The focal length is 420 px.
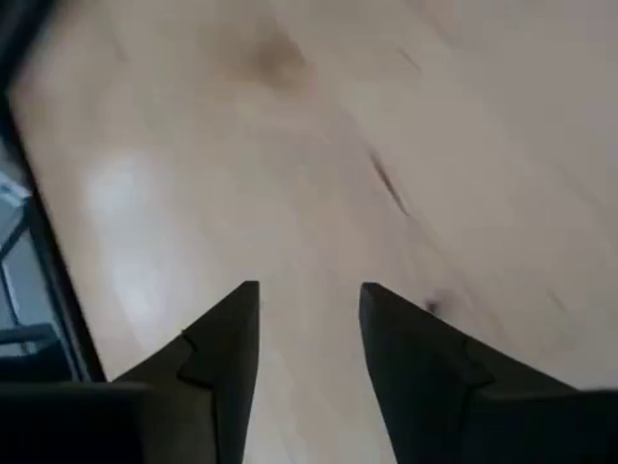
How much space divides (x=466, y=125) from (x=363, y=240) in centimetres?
6.1

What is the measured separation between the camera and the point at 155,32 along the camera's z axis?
0.251 meters

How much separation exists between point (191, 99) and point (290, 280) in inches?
4.72

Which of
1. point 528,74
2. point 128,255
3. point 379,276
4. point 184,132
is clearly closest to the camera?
point 528,74

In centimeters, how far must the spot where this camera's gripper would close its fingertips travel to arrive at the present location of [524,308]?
8.9

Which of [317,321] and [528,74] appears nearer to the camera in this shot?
[528,74]

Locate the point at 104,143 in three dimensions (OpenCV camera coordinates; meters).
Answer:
(-0.141, -0.061, 0.276)

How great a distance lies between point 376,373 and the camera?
0.096 m

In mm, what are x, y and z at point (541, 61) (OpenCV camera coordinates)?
(82, -60, 153)

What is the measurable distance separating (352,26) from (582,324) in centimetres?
14.8

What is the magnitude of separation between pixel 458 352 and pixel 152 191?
22.2 centimetres

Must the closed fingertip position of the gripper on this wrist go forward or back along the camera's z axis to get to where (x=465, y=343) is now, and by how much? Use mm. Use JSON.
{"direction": "back", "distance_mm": 36}

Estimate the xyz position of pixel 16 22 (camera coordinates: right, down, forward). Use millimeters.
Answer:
(-242, -173, 322)

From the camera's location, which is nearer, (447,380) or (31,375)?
(447,380)

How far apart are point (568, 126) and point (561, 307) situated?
6.2 centimetres

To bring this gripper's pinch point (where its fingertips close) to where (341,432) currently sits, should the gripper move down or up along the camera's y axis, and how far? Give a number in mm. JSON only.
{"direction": "down", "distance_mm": 73}

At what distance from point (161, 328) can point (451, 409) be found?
217 millimetres

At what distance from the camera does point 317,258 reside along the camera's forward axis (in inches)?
7.74

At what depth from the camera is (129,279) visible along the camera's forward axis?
0.263 meters

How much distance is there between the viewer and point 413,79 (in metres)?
0.175

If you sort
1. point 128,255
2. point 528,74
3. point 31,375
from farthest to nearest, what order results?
point 31,375, point 128,255, point 528,74

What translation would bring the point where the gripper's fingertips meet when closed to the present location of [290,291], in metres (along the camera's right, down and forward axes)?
(-0.011, 0.011, 0.094)

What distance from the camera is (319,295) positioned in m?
0.196

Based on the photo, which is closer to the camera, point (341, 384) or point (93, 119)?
point (341, 384)

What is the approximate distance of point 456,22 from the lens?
16.7 centimetres

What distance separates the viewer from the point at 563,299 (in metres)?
0.151

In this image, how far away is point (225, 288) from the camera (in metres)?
0.223
